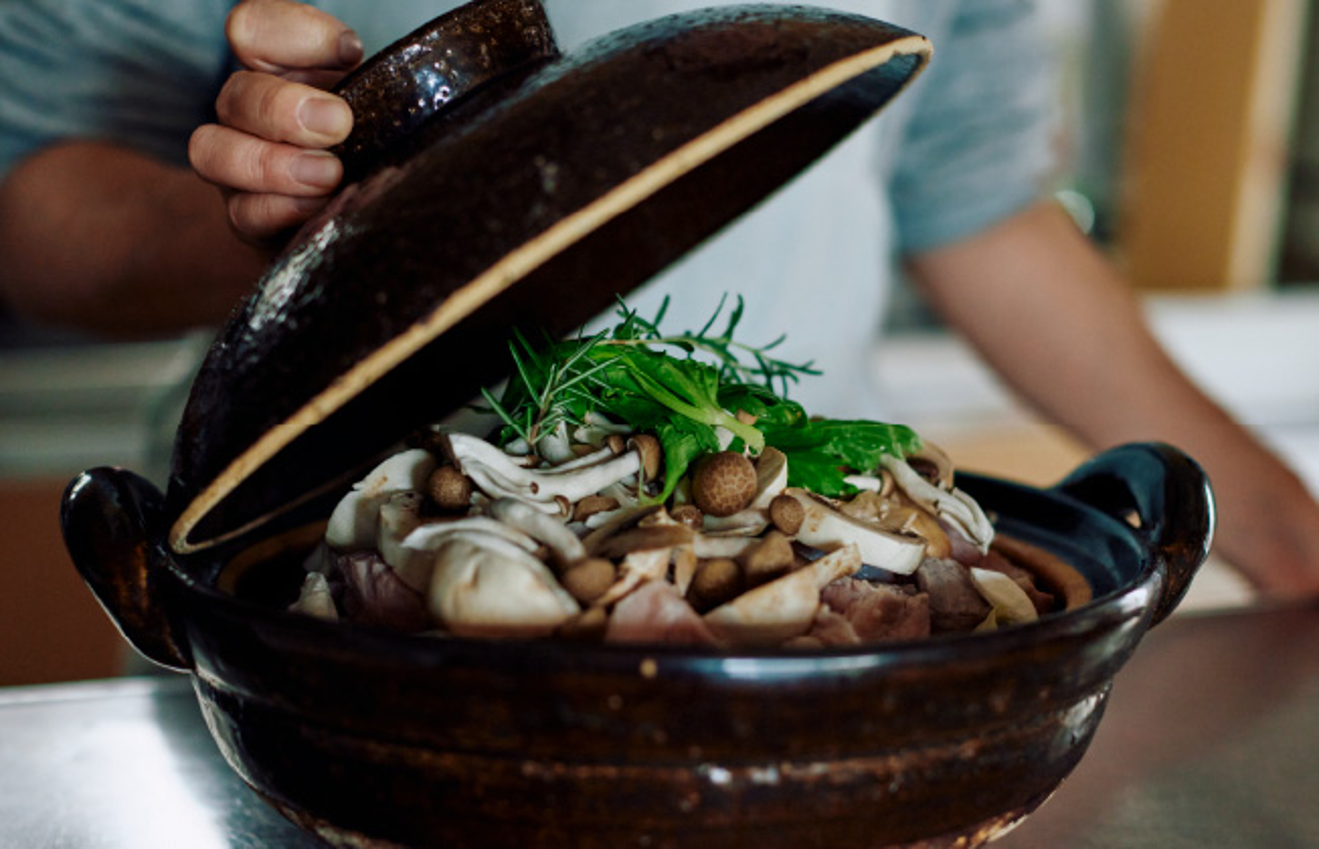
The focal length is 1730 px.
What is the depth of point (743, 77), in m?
0.488
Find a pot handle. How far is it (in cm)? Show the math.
Location: (124, 556)
Edges: (92, 469), (164, 666)
Size in the image = sqrt((164 - 92)**2 + (666 - 469)**2) = 210 px
Physical size ~ 6.4 cm
Distance = focal length * physical size / size in the image = 1730 * 6.4 / 210 = 52.7 cm
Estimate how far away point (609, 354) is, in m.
0.574
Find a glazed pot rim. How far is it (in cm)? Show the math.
Location: (696, 659)
Edges: (203, 603), (1150, 611)
Size in the image = sqrt((1150 - 203)**2 + (611 - 603)**2) = 947 px
Physical size ~ 24.5 cm
Distance = focal length * physical size / size in the image = 1730 * 24.5 / 947 = 44.8 cm
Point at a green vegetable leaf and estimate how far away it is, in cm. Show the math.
Location: (836, 449)
Edges: (767, 443), (919, 443)
Size in the image = 919 - 767 = 152 px
Physical size ~ 5.1 cm
Distance = focal length * physical size / size in the image = 1730 * 5.1 / 152 = 58.0 cm
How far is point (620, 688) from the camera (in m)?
0.434
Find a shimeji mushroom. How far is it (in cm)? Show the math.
Location: (537, 480)
Edges: (454, 461), (636, 474)
Size in the image = sqrt((636 - 454)**2 + (474 - 461)**2) = 182 px
Physical size ~ 5.7 cm
Distance = focal length * physical size / size in the image = 1730 * 5.7 / 182 = 54.2 cm
